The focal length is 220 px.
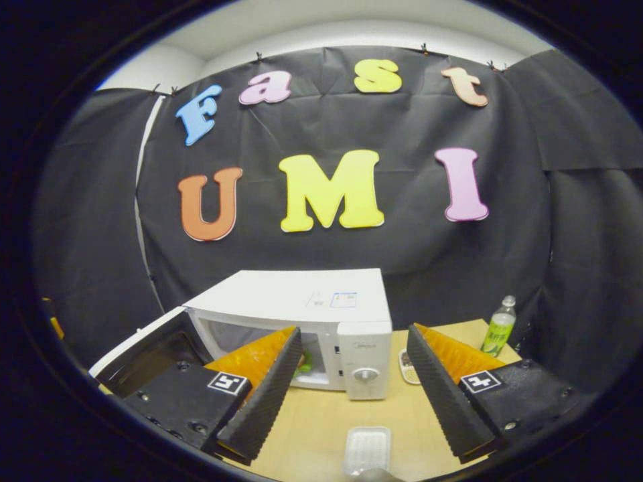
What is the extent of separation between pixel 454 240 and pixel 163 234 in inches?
49.42

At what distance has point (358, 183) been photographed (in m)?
0.712

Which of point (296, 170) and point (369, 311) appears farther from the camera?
point (296, 170)

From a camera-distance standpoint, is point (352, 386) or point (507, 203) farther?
point (507, 203)

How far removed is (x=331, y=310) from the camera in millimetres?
361

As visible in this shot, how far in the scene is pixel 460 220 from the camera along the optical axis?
2.082 feet

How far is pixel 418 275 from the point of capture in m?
0.692

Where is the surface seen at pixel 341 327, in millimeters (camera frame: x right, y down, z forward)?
(28, 149, 299)

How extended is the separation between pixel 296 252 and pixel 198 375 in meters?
0.700

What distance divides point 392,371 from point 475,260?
0.539m

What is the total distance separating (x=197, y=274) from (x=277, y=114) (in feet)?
2.689

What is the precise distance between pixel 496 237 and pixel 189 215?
1.243m

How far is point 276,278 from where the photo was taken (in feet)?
1.899

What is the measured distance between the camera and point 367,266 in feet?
2.391

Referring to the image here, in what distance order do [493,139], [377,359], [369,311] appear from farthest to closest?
[493,139] > [369,311] > [377,359]

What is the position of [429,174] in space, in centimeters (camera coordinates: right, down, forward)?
(37.2, -27.0, 64.9)

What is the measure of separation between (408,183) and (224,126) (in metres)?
0.787

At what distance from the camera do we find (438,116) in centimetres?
60.1

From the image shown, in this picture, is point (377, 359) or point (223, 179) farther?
point (223, 179)

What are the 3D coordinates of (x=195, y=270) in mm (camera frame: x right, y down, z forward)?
(-567, 140, 827)

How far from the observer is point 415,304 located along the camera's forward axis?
705mm

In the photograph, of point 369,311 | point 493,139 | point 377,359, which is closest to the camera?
point 377,359

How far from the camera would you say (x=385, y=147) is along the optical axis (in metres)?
0.680
